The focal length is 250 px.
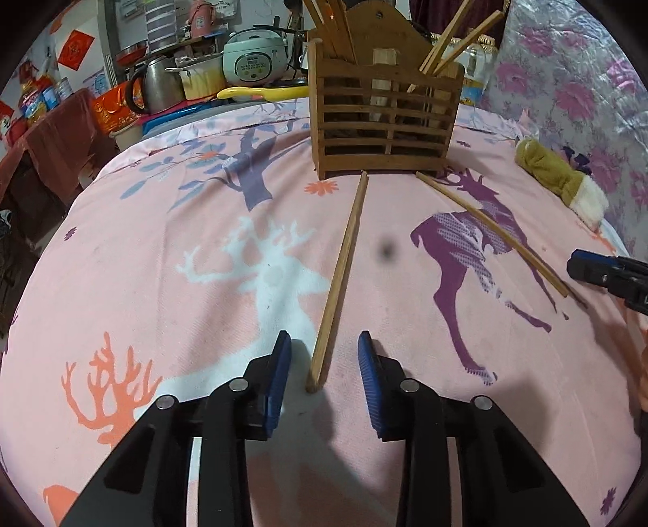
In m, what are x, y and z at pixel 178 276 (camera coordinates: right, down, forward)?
(-0.102, 0.000, 0.152)

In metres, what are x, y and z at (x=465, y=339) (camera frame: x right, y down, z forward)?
(0.084, 0.038, 0.128)

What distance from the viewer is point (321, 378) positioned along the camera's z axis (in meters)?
0.116

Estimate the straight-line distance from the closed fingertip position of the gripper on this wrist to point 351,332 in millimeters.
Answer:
15

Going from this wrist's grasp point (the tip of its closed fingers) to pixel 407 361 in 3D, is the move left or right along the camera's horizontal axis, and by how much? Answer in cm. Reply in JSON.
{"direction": "right", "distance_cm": 4.3}

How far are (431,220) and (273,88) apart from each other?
50.9cm

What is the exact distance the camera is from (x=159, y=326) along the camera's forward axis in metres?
0.128

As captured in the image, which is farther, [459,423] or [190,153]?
[190,153]

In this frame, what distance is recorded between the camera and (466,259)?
0.167 metres

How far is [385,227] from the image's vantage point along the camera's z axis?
0.185 meters

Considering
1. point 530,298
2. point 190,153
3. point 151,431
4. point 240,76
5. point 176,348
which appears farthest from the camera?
point 240,76

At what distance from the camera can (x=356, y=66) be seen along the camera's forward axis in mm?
151

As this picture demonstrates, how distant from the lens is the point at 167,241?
17.3 centimetres

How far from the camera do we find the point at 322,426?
10.1 centimetres

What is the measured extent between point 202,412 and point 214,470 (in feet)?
0.096

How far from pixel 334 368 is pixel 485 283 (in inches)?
4.85

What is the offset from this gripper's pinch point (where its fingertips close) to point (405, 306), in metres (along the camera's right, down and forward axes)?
(0.048, -0.017, 0.012)

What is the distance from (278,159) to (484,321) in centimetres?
25.0

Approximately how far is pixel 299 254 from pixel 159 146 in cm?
38.2

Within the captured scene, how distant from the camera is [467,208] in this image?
20.8 cm

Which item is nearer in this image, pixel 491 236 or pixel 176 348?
pixel 176 348

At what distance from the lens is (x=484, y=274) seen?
159 millimetres

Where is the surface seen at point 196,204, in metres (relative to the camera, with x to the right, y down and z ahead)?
(-0.119, -0.066, 0.201)

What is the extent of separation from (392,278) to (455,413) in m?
0.099

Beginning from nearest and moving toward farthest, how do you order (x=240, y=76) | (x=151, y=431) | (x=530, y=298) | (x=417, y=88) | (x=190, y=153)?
(x=151, y=431), (x=530, y=298), (x=417, y=88), (x=190, y=153), (x=240, y=76)

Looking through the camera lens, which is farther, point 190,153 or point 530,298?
point 190,153

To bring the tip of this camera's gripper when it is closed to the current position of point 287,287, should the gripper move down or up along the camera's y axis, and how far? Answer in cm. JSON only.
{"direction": "up", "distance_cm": 2.8}
